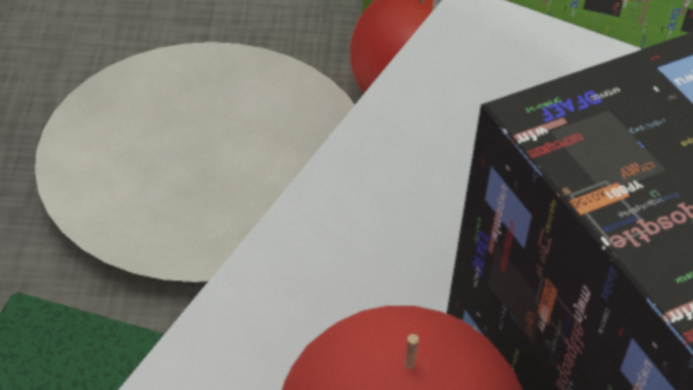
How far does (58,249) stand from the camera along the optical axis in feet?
2.034

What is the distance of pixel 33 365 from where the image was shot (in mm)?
523

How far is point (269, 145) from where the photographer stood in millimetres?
673

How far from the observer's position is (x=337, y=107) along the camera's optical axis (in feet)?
2.225

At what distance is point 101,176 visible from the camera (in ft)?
2.126

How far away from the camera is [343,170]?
0.402 metres

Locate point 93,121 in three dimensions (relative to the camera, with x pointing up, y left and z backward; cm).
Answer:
(4.2, 14.4, -67.0)

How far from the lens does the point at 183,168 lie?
658 mm

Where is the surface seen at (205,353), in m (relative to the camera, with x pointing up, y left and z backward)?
(-0.047, 0.042, -0.349)

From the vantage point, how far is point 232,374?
0.344m

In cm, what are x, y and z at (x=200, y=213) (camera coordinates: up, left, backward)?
(-1.0, 7.9, -63.5)

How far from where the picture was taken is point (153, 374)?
34.3 cm
